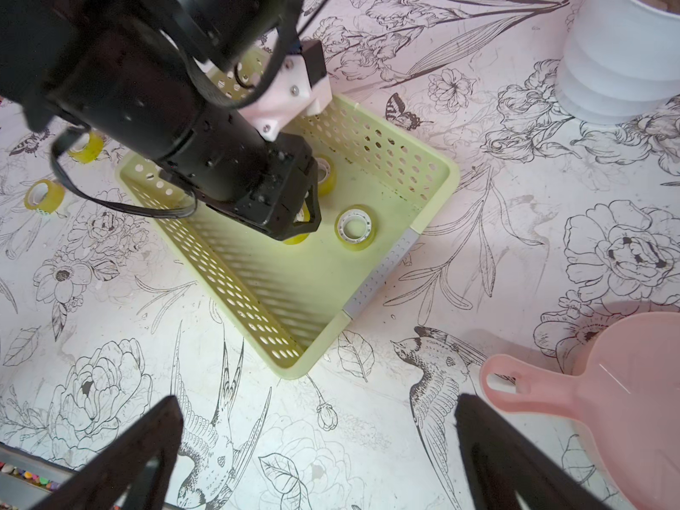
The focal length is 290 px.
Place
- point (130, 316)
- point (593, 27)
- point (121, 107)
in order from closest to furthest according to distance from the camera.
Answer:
point (121, 107)
point (593, 27)
point (130, 316)

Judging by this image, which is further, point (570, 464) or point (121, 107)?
point (570, 464)

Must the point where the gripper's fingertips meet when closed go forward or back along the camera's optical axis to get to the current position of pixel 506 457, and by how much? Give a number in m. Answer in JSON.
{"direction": "back", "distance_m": 0.019}

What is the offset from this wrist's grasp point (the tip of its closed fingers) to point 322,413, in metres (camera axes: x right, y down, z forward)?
(-0.011, 0.090, 0.177)

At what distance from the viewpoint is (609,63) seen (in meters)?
0.26

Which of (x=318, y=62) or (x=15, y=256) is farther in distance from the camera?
(x=15, y=256)

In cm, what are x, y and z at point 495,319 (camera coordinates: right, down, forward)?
(14.3, 5.6, 27.7)

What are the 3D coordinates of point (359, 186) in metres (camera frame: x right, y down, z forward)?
(0.021, -0.075, 0.338)

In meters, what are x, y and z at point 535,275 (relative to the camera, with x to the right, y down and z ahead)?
(0.183, 0.018, 0.284)

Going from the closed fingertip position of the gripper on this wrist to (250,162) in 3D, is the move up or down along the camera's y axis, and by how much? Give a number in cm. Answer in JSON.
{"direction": "up", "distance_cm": 10.8}

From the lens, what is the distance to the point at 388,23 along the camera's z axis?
16.22 inches

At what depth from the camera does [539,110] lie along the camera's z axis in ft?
1.10

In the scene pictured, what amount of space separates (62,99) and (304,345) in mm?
246

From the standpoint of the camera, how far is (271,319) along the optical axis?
303mm

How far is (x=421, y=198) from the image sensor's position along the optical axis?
0.993 ft

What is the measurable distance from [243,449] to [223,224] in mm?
230

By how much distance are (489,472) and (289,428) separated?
0.23 metres

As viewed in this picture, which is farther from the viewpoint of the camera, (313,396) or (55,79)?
(313,396)

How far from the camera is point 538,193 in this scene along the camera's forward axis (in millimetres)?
307

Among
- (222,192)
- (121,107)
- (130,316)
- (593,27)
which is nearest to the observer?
(121,107)

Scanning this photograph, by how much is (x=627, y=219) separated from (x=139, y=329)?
520mm

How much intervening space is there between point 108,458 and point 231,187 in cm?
15.5

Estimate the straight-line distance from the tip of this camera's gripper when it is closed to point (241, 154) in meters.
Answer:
0.15

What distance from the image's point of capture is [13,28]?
8.5 centimetres

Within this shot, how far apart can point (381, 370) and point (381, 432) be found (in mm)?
48

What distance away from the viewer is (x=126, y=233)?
370 mm

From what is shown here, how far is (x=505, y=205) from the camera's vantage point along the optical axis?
1.012 ft
